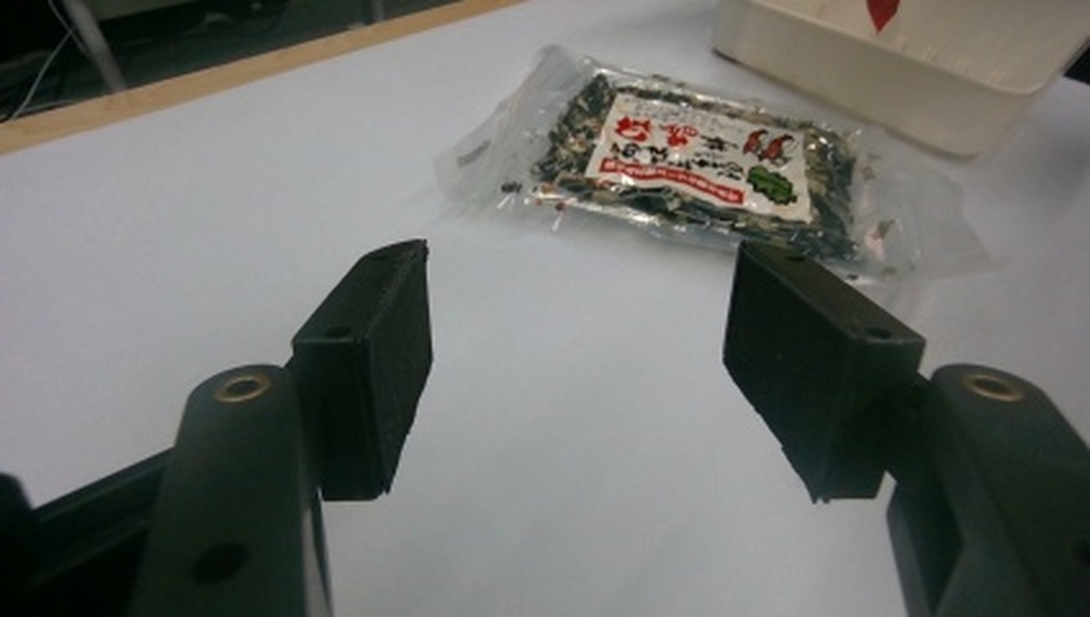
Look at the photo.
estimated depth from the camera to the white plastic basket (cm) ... 33.9
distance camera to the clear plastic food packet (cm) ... 31.4
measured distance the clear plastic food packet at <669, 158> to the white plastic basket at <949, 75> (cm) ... 18.9
